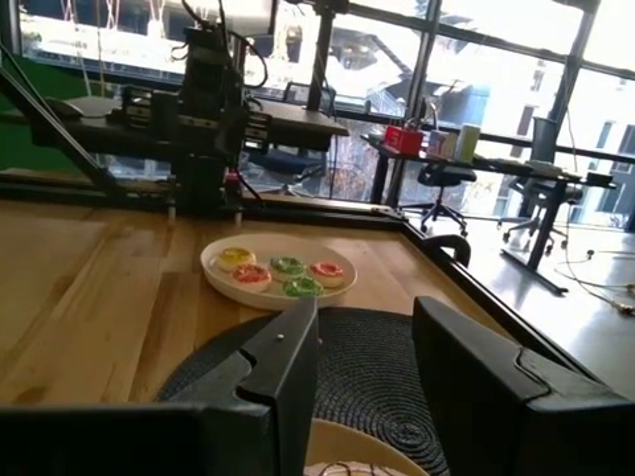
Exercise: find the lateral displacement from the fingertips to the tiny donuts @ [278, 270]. Left 7.6cm
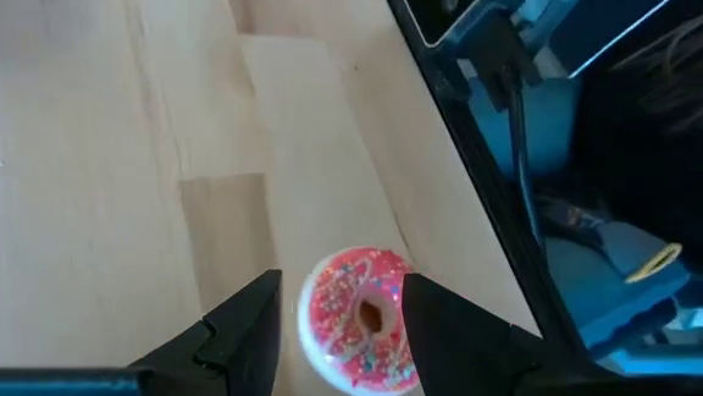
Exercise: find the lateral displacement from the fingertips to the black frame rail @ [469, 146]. Right 6.6cm
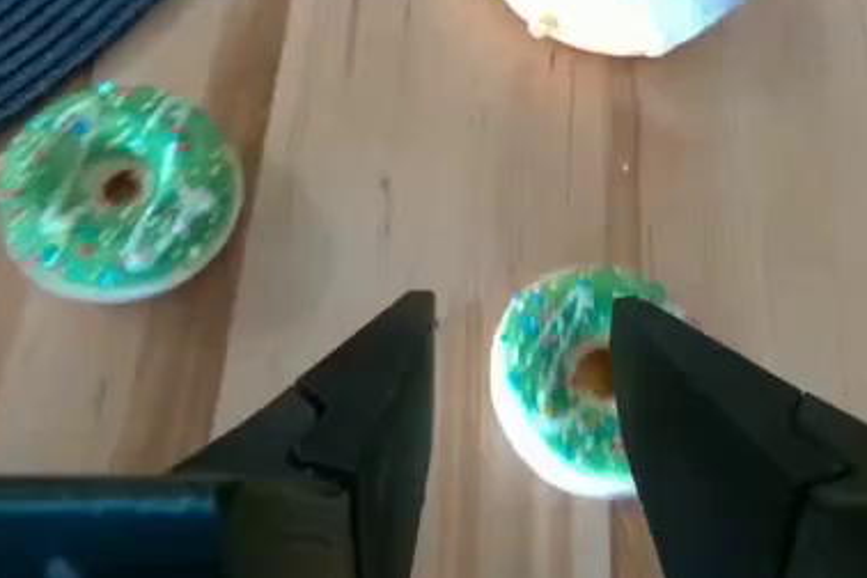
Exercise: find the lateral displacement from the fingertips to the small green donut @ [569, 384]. Right 1.1cm
